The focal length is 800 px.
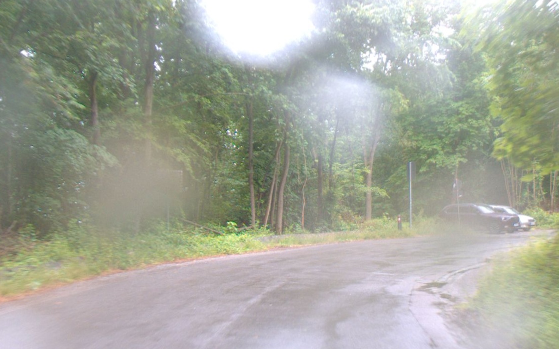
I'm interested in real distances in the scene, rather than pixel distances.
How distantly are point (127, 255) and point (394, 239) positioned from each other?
53.7ft

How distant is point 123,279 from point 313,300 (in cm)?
448

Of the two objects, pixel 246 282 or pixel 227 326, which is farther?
pixel 246 282

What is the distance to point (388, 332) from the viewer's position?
998 cm

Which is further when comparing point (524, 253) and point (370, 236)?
point (370, 236)

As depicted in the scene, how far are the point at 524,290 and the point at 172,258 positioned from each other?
12279mm

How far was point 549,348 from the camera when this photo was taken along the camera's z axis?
7757 millimetres

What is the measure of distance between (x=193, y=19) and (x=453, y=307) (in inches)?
413

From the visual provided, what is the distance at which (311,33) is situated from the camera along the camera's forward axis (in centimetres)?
3374

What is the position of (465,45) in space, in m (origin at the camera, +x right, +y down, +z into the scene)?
(2.52, -1.67, 10.95)

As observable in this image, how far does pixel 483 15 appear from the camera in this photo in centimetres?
1078

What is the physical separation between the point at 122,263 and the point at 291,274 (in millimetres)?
3861

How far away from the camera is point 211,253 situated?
23.7 m

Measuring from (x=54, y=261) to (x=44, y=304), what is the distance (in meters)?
3.56

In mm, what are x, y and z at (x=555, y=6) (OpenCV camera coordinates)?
(3882, -2249, 11368)

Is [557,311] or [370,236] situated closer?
[557,311]

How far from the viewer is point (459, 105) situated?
209 ft

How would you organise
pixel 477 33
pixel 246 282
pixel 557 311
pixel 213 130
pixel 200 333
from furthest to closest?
pixel 213 130 → pixel 246 282 → pixel 477 33 → pixel 200 333 → pixel 557 311

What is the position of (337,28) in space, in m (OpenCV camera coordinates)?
(2.42, -5.80, 33.84)

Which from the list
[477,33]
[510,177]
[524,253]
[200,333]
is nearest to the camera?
[200,333]

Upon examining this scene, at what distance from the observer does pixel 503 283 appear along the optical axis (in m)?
11.5

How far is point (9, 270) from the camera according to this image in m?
13.8

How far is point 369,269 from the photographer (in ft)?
66.6
